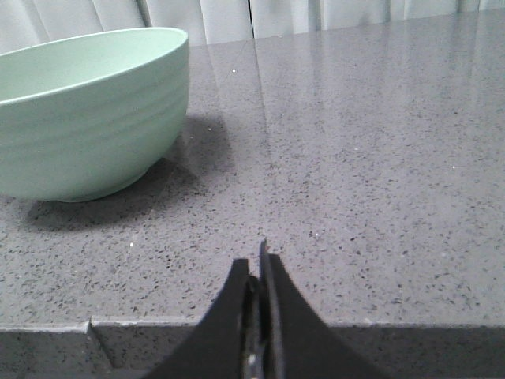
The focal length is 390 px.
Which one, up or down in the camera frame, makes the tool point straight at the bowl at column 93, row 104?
up
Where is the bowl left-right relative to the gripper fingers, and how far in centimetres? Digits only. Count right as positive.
-9.2
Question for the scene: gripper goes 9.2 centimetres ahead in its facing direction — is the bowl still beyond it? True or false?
True
